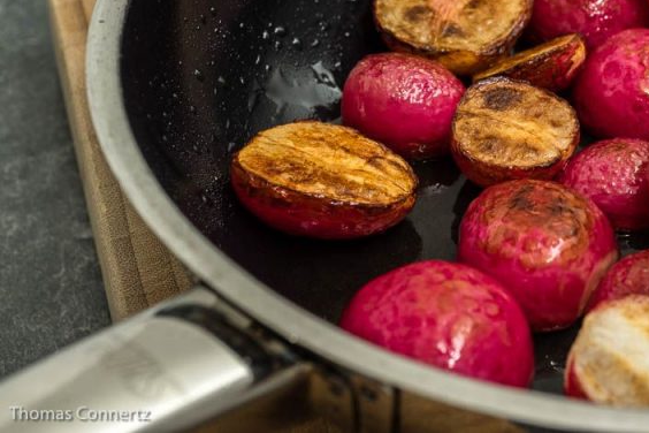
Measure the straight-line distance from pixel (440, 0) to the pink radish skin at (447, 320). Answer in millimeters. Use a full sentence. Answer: Measured point to point, pixel (440, 0) and the pink radish skin at (447, 320) are 103 millimeters apart.
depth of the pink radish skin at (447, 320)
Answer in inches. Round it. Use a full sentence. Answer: From where the picture was taken, the pink radish skin at (447, 320) is about 10 inches away.
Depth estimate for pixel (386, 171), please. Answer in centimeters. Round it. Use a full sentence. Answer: From the viewpoint of this photo, pixel (386, 171) is 30 centimeters away.
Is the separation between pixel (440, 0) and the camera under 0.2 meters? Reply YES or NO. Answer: NO
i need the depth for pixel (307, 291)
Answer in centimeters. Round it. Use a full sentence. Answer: Pixel (307, 291) lies at roughly 30 centimeters from the camera.
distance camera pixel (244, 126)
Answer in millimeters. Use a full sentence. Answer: Pixel (244, 126) appears at a camera distance of 325 millimeters.
